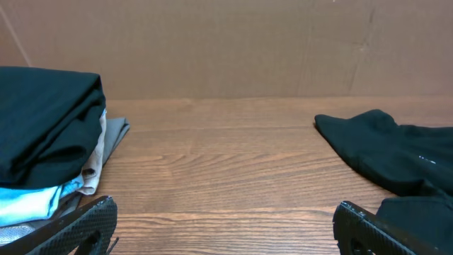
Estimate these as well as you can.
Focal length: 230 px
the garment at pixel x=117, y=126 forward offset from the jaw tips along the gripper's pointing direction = 31.7 centimetres
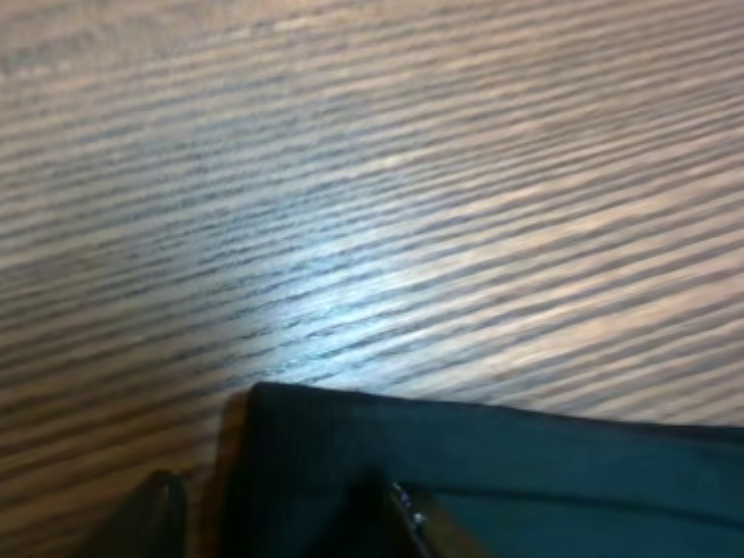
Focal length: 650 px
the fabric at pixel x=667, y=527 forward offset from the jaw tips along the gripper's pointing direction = 1.6 centimetres
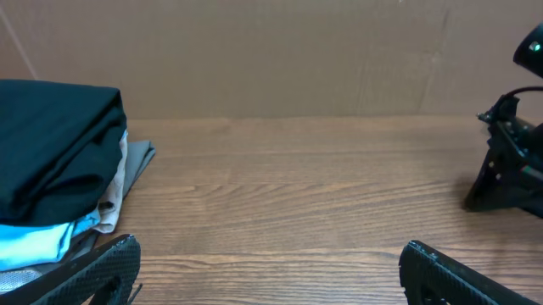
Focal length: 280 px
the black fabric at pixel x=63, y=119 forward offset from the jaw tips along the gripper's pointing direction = 22.7 centimetres
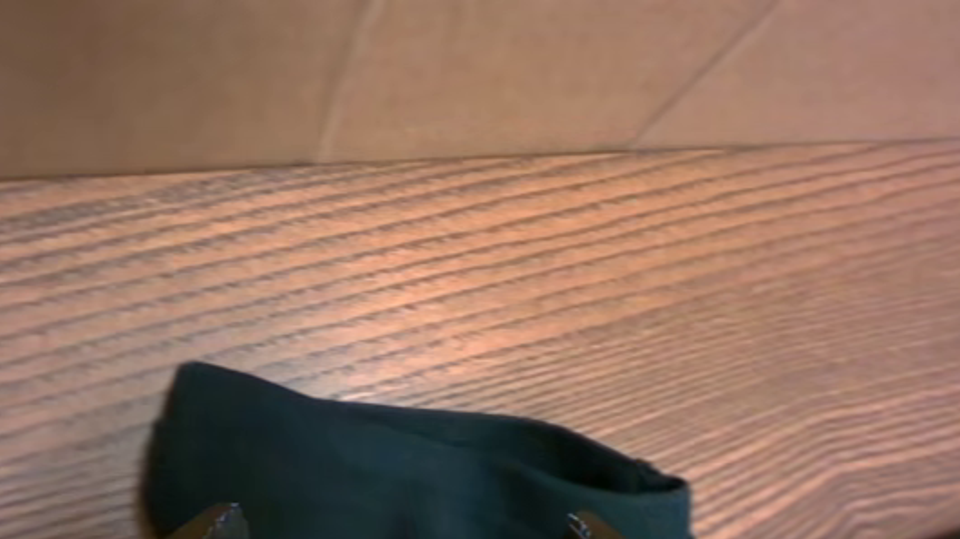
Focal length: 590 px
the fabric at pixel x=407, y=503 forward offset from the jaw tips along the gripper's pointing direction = 5.7 centimetres
